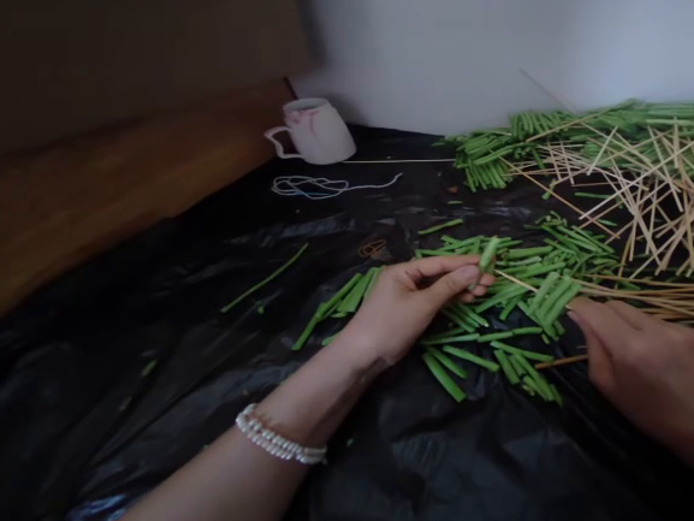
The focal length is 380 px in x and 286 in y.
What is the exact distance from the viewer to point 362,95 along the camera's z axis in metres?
0.609

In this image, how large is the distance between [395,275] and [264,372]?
153 mm

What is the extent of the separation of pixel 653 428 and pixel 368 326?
0.623 ft

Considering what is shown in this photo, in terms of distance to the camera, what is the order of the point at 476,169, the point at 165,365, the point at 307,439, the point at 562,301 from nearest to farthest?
the point at 562,301 < the point at 307,439 < the point at 165,365 < the point at 476,169

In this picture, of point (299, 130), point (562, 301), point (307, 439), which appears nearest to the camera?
point (562, 301)

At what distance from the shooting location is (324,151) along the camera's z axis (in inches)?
24.30

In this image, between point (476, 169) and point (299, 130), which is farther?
point (299, 130)

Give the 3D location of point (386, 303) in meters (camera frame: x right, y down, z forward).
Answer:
(0.029, 0.041, 0.294)

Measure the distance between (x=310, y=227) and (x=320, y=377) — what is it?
279 millimetres

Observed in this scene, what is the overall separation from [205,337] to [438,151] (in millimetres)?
432

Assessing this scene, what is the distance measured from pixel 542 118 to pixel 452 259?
347 millimetres

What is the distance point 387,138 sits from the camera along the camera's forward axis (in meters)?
0.641

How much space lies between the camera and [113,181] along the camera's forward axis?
49.5cm

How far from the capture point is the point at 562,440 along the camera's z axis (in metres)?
0.258

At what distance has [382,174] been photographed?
585 millimetres

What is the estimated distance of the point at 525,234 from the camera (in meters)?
0.393

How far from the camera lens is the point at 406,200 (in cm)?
51.1

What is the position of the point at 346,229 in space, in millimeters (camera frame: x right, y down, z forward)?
(-1, -50, 497)

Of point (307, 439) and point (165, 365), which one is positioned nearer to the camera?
point (307, 439)

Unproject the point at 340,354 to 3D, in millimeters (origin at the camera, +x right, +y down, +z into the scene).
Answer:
(-1, 79, 285)

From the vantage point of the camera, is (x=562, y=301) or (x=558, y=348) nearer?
(x=562, y=301)

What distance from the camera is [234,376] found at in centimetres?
38.6

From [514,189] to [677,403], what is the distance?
1.193ft
